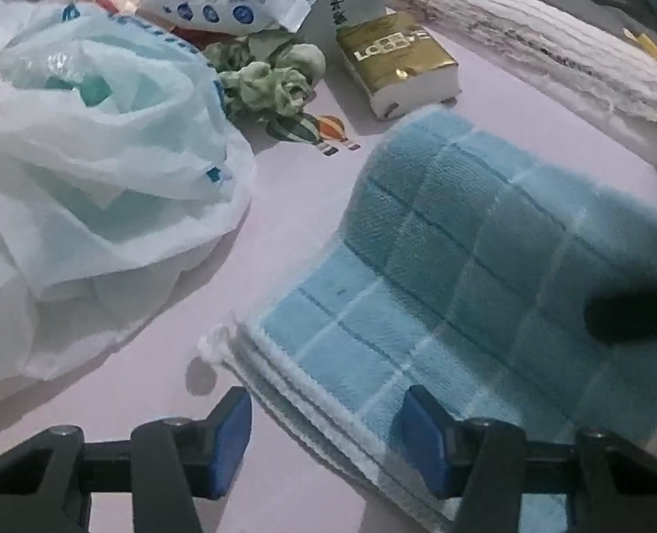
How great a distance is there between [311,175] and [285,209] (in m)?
0.027

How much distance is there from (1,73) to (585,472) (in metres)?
0.225

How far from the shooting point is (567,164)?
0.857 ft

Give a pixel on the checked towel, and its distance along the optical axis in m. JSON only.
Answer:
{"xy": [468, 291], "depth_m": 0.174}

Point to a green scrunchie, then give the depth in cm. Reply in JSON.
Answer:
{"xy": [273, 82], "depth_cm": 25.4}

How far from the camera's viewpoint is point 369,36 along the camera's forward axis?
294mm

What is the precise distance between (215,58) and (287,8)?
54 mm

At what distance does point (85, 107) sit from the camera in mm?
162

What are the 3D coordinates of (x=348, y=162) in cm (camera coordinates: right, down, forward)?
(1.0, -5.3, 26.1)

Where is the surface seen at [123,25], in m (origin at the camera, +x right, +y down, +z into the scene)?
(-0.096, -0.113, 0.210)

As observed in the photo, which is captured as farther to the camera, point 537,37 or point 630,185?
point 537,37

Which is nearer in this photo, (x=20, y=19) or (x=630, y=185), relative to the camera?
(x=20, y=19)

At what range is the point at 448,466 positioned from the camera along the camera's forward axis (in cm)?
9.8

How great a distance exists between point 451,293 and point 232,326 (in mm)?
81

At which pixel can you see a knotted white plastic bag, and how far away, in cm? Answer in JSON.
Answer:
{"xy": [30, 235], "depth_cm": 16.1}

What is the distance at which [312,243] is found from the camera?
22.6 centimetres

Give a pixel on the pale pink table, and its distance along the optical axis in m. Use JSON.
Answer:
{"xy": [467, 101], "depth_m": 0.293}

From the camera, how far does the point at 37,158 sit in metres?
0.156

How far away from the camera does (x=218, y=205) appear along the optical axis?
0.209 metres

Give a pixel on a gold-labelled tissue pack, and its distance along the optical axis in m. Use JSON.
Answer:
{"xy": [398, 65], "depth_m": 0.272}

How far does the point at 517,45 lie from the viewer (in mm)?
329

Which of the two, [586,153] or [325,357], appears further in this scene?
[586,153]
